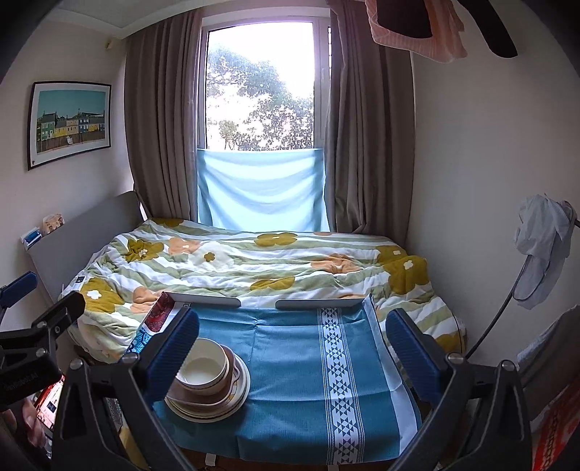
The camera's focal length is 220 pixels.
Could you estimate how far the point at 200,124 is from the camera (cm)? 138.7 cm
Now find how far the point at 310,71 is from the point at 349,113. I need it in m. 0.505 m
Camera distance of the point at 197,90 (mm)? 1205 mm
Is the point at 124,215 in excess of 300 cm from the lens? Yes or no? No
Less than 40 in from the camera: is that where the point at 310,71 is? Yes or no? No
